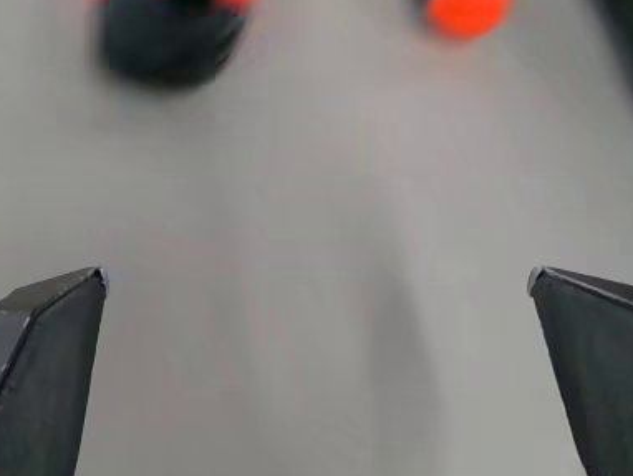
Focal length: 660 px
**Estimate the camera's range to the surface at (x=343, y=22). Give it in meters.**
Around 0.180 meters.

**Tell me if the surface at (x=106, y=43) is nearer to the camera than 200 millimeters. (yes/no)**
Yes.

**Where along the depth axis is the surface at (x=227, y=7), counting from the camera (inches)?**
Around 6.1 inches.

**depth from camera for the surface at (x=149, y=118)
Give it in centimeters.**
Around 15.2 centimeters.

